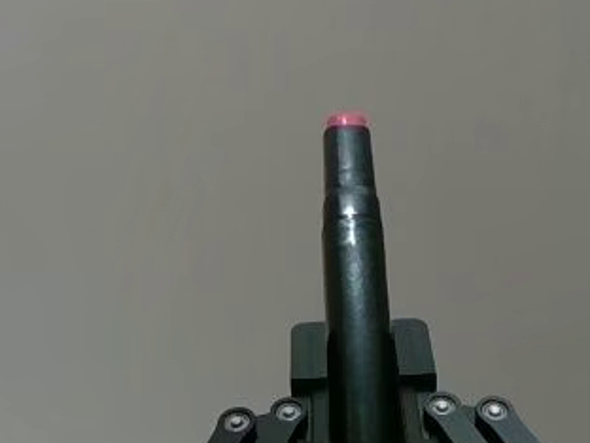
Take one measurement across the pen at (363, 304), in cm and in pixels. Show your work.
Physical size ~ 1.3 cm
Endpoints: (326, 306), (388, 303)
Apparent size = sqrt((388 - 326)**2 + (306 - 303)**2) = 62 px
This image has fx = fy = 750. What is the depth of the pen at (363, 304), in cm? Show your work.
Distance from the camera = focal length * physical size / apparent size = 750 * 1.3 / 62 = 15.7 cm
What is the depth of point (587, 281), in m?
0.276
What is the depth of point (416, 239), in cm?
29.8
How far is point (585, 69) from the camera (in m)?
0.275
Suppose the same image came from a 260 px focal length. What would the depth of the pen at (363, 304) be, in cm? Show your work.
Distance from the camera = focal length * physical size / apparent size = 260 * 1.3 / 62 = 5.5 cm
